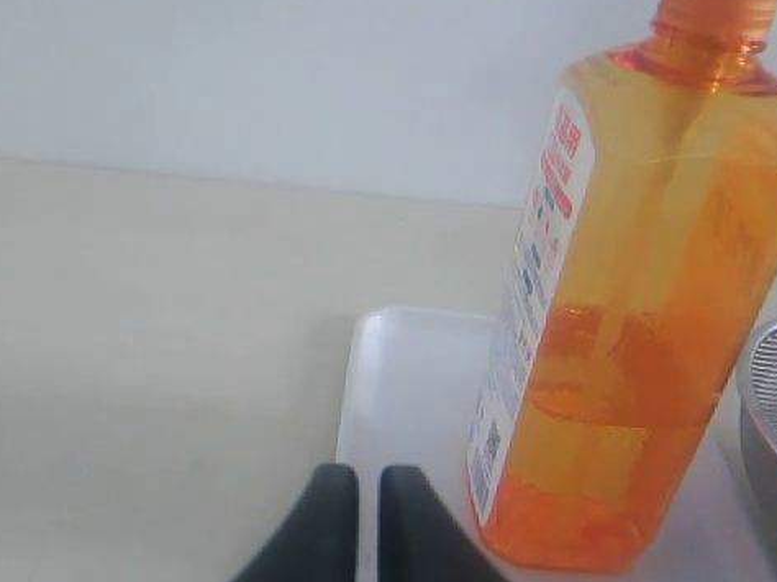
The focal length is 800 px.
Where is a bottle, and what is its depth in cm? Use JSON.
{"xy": [674, 182], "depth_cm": 23.3}
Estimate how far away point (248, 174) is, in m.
0.63
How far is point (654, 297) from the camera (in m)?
0.26
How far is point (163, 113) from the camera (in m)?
0.60
